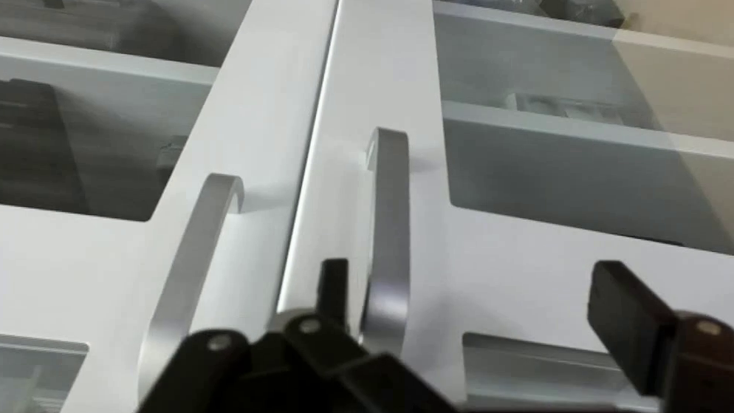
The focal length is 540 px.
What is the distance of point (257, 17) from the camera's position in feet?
1.270

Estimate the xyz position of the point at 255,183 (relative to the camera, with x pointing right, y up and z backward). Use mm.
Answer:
(-54, 11, -263)

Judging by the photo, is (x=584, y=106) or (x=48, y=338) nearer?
(x=48, y=338)

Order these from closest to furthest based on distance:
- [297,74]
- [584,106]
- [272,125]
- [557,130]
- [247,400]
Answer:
[247,400] < [272,125] < [297,74] < [557,130] < [584,106]

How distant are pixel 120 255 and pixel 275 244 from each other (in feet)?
0.204

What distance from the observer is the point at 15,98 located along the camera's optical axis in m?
0.427

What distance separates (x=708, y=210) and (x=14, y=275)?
0.528 metres

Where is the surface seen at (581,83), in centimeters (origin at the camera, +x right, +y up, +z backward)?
(25.1, 14.4, -64.0)

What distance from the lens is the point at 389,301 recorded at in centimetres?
17.4

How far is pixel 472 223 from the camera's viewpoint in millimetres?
253

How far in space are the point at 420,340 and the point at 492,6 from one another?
0.689 meters

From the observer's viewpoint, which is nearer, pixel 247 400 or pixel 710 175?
pixel 247 400

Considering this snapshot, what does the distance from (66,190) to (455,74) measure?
0.425 m

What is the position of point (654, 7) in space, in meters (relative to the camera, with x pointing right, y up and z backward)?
(0.441, 0.305, -0.842)

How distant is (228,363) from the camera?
0.103m

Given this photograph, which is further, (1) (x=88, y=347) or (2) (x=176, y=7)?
(2) (x=176, y=7)

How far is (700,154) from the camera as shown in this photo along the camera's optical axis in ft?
1.486

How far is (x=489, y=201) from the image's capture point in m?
0.495

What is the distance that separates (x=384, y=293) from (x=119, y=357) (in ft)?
0.318

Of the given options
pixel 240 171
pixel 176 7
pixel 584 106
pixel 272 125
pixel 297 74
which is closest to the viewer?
pixel 240 171

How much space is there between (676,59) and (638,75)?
0.132 ft

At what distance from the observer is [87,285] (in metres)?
0.209

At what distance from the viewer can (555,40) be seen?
606 millimetres
